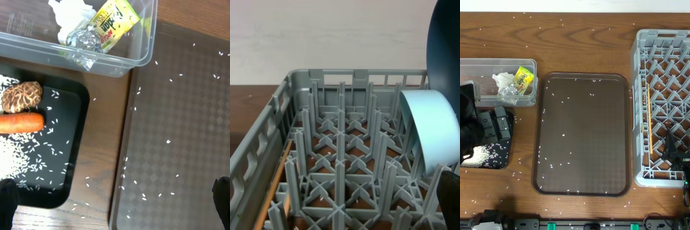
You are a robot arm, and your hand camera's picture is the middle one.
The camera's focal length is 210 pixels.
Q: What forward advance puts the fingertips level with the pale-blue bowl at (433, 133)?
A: Roughly 0.125m.
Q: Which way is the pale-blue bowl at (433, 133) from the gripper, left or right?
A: Right.
